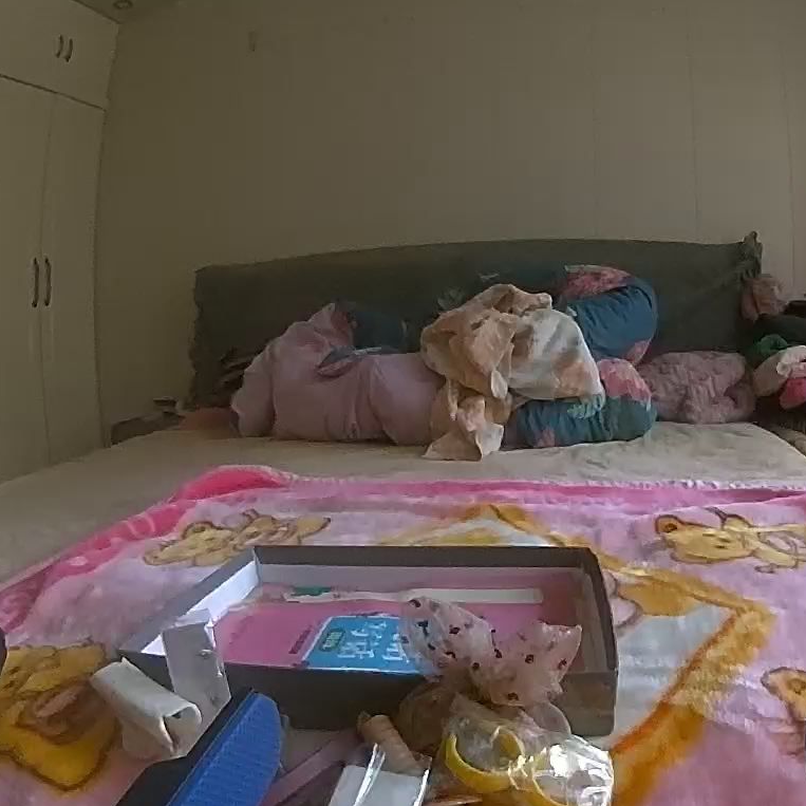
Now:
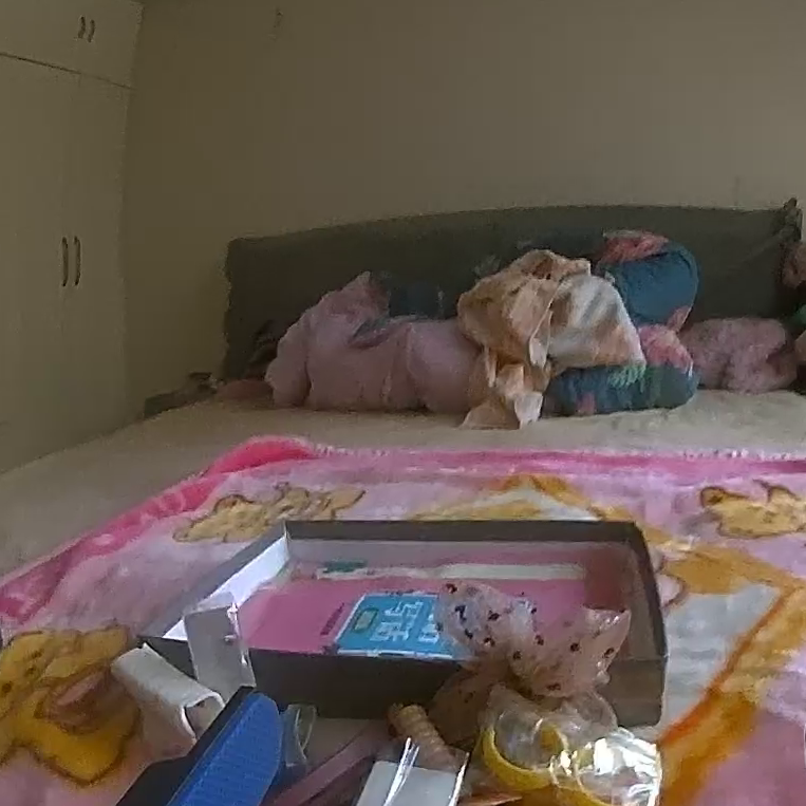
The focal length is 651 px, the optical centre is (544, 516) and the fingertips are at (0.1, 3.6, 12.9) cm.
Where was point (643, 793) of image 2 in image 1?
[596, 795]
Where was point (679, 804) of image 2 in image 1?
[630, 805]
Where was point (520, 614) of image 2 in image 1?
[479, 630]
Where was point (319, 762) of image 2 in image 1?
[292, 766]
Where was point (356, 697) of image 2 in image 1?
[325, 708]
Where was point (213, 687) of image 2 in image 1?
[191, 698]
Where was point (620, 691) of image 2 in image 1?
[574, 701]
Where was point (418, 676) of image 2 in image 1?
[384, 689]
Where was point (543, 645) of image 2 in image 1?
[501, 657]
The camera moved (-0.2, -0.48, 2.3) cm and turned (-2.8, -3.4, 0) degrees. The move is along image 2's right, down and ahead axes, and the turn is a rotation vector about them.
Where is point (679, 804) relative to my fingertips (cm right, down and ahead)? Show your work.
Match in image 1: (630, 805)
Lens distortion: noticeable, but triangulation still works here
Without the rotation = (630, 805) rotated by (2.8, 3.4, 0) degrees = (668, 770)
Disparity in y = 770 - 804 = -34 px
Pixels from centre = 770 - 516 = 254 px
Depth = (focal length · move down - pixels from centre · move ahead) / disparity = (651 · (-0.48) - 254 · 2.3) / (-34) = (-312.48 - 584.2) / (-34) = -896.68 / (-34) = 26.4 cm
Right of the camera ≈ 6.0 cm
Down from the camera ≈ 12.8 cm
Offset = (right, down, depth) - fingertips = (6.0, 12.8, 26.4) - (0.1, 3.6, 12.9) = (5.9, 9.2, 13.5) cm
Is that point where the fingertips would close? no
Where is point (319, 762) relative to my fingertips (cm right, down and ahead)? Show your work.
Match in image 1: (292, 766)
Lens distortion: too large to triangulate
Estimated depth ≈ 26.6 cm
Right of the camera ≈ -10.1 cm
Down from the camera ≈ 11.1 cm
Offset = (right, down, depth) - fingertips = (-10.1, 11.1, 26.6) - (0.1, 3.6, 12.9) = (-10.2, 7.5, 13.7) cm
Is that point where the fingertips would close? no
